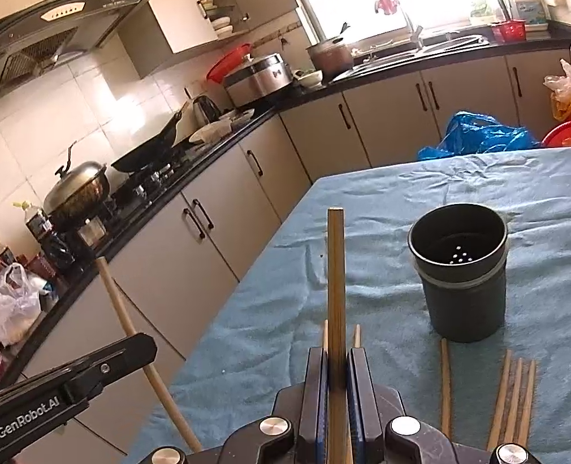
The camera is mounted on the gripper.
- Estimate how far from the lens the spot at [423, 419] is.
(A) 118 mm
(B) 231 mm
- (B)
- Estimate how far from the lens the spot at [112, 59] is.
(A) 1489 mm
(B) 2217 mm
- (A)
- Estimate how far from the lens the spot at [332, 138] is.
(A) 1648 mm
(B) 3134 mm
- (A)
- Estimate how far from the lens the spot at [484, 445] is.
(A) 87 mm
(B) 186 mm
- (B)
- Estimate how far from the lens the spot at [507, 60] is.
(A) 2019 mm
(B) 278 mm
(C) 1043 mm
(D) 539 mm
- (C)
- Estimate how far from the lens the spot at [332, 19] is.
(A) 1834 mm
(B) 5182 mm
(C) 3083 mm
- (A)
